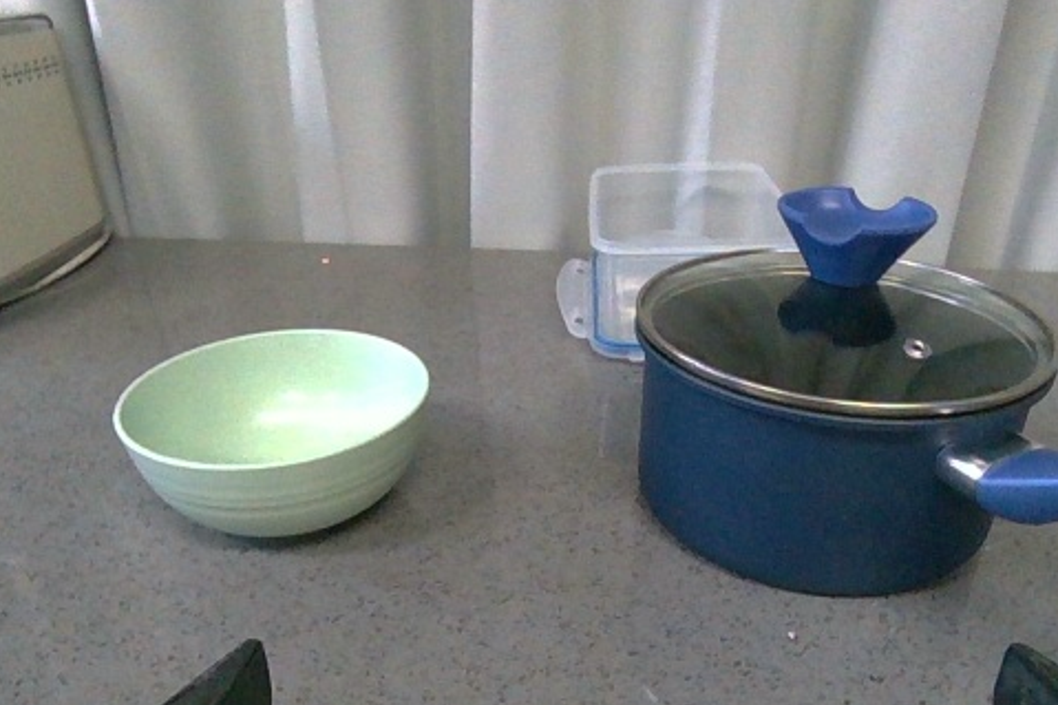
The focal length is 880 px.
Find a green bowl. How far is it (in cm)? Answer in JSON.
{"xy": [272, 427], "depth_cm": 44.2}
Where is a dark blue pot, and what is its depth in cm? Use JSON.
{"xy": [842, 447], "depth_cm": 30.9}
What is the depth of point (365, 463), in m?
0.357
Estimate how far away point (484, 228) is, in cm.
74.4
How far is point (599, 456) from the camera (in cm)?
44.8
